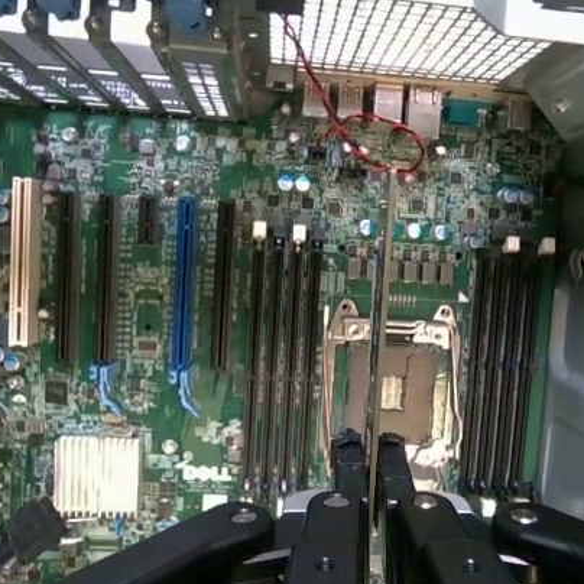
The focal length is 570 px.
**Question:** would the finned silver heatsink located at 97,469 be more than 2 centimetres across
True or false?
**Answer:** true

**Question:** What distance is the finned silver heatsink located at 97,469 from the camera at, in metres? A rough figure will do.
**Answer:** 0.30 metres

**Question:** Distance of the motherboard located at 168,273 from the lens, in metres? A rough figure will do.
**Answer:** 0.31 metres

